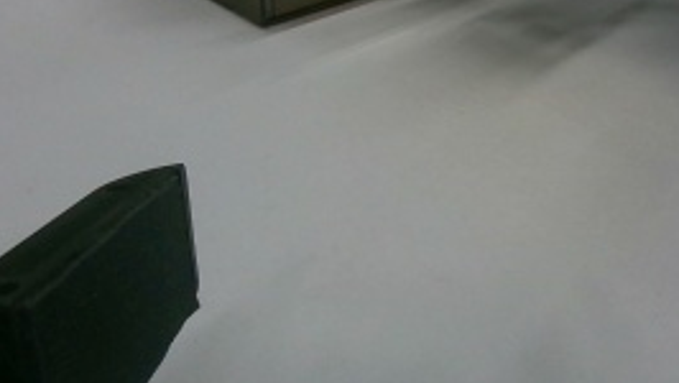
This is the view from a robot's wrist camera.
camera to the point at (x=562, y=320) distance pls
Roughly 173mm

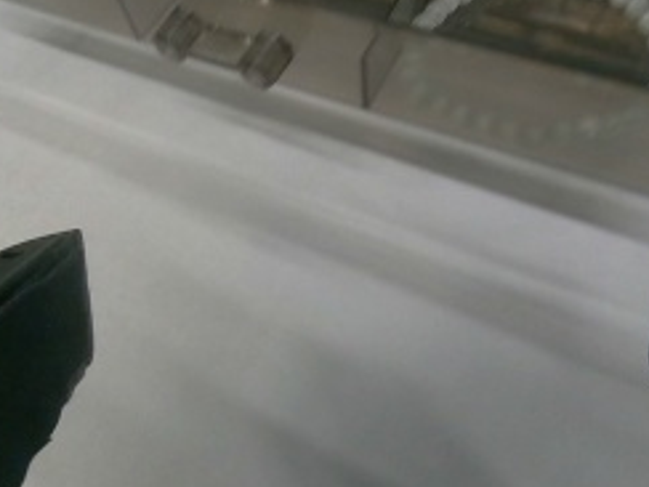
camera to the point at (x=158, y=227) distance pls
Roughly 168mm

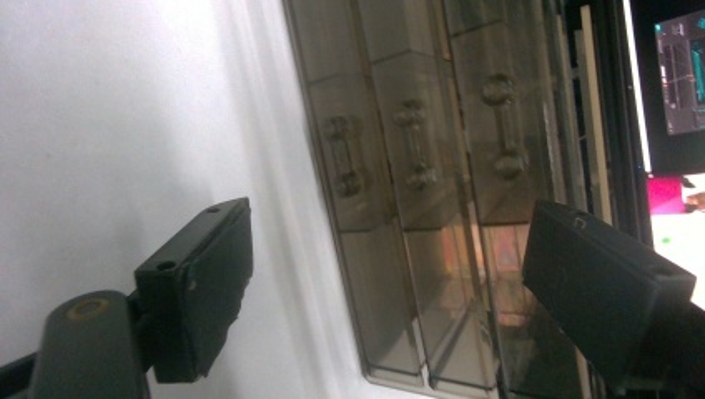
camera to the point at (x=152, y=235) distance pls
Roughly 108mm

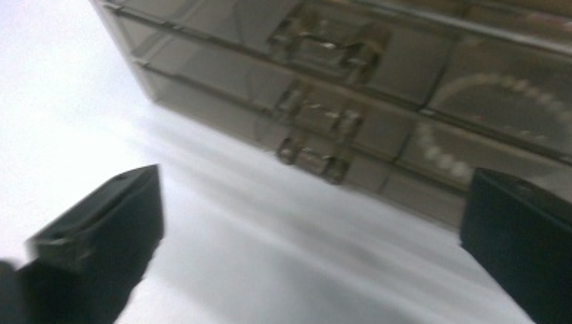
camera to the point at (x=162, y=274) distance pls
Roughly 153mm

